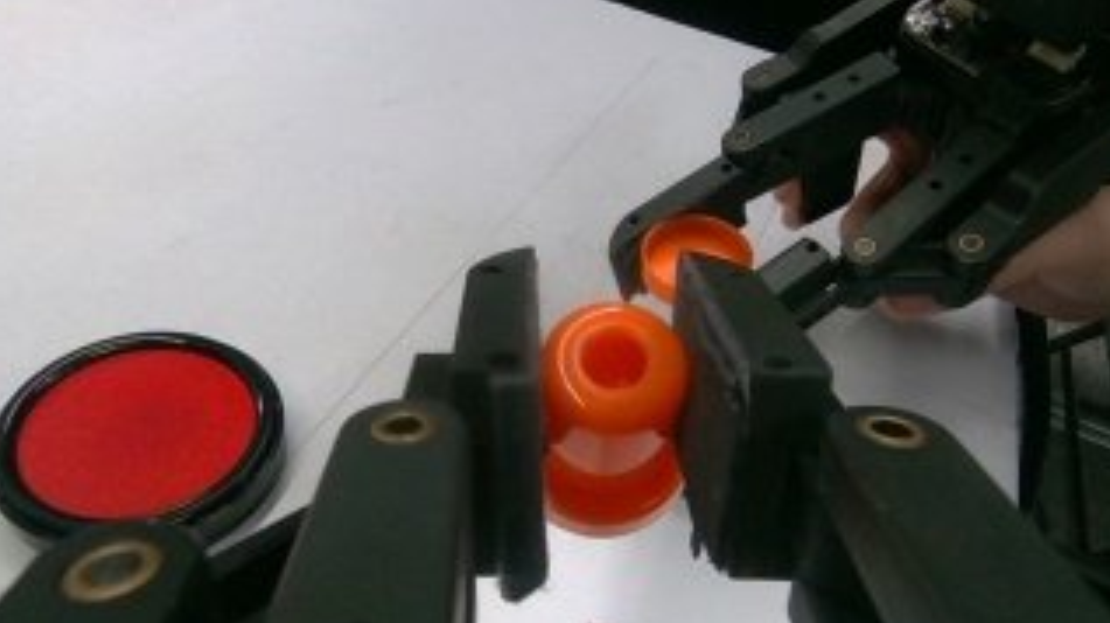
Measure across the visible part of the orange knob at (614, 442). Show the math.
True size ≈ 3.1 cm
Opposite edges: (614, 302), (614, 533)
Size in pixels = 533 - 302 = 231 px
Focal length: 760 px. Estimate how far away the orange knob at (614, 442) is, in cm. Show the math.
Distance from the camera = focal length · true size / size in pixels = 760 · 3.1 / 231 = 10.2 cm
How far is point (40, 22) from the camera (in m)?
0.341
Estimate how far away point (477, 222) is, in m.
0.294
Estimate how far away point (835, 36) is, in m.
0.200
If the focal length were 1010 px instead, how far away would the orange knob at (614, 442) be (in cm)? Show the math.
Distance from the camera = focal length · true size / size in pixels = 1010 · 3.1 / 231 = 13.6 cm
